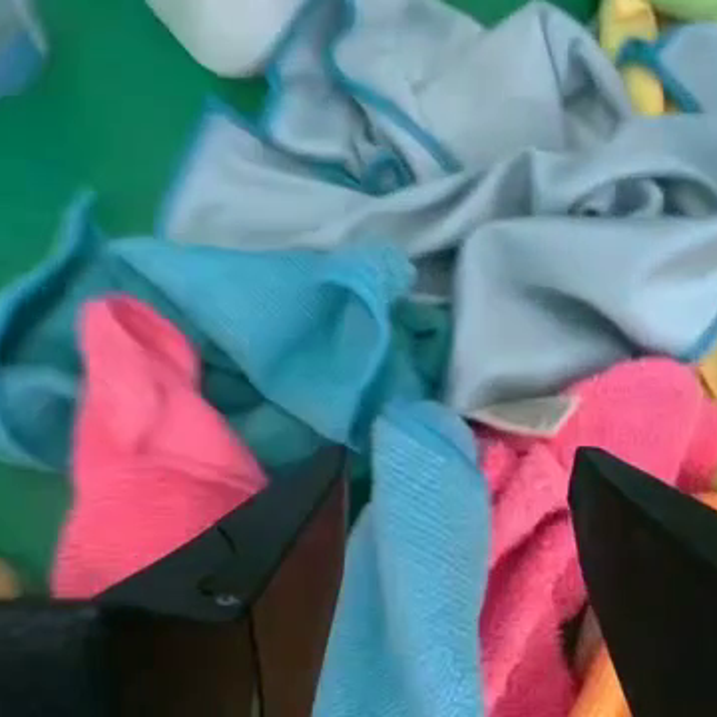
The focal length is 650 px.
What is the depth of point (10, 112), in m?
0.27
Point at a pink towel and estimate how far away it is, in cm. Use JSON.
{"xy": [166, 467], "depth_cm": 20.2}
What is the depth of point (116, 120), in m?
0.27
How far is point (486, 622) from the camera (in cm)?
21.2
